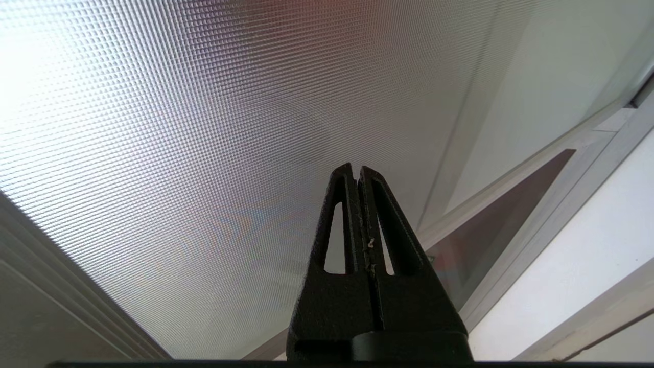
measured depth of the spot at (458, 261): 0.70 metres
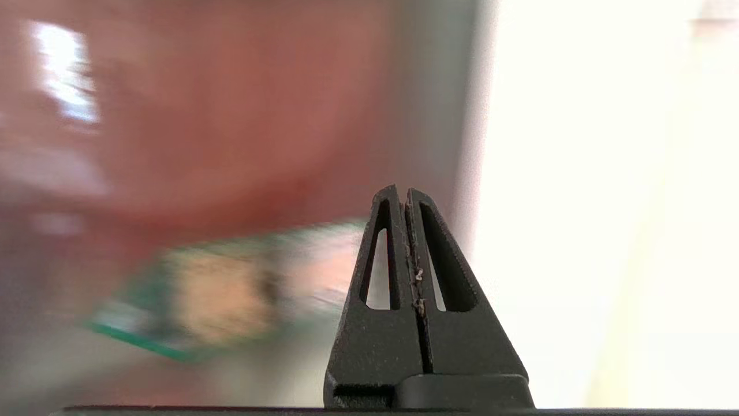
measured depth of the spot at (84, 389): 0.34 metres
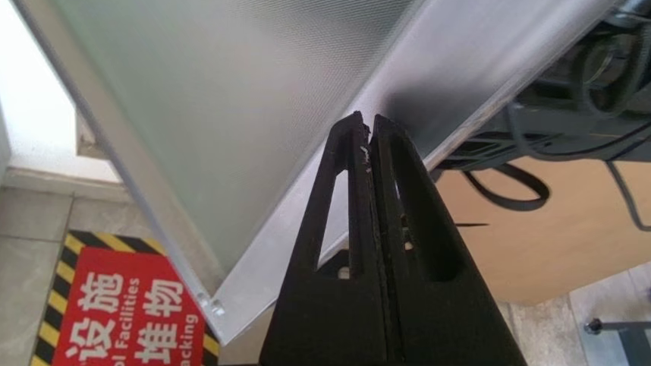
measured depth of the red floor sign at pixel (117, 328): 1.29 metres
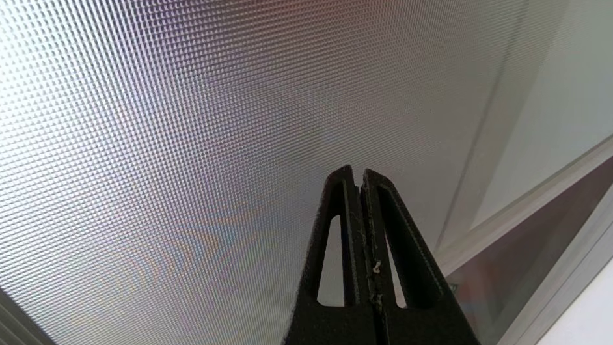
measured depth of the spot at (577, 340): 0.66 metres
